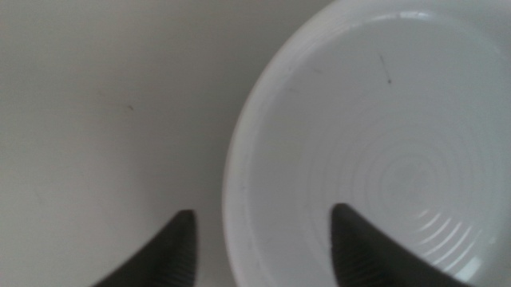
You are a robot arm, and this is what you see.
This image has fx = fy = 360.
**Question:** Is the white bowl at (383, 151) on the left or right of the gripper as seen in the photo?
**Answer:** right

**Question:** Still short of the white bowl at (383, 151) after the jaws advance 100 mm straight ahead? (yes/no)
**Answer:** No

